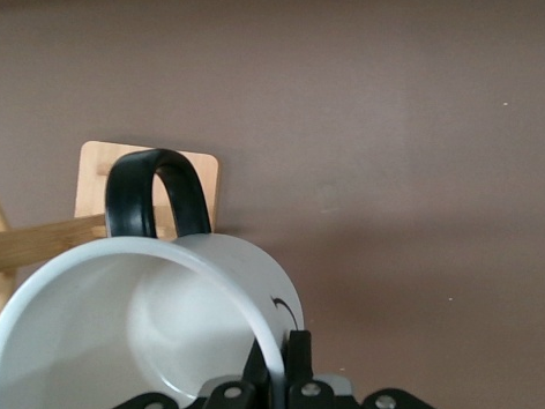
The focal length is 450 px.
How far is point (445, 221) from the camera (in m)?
0.488
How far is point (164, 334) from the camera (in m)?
0.210
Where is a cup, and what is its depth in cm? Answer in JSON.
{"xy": [132, 314], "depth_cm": 20.3}
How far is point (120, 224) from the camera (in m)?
0.151
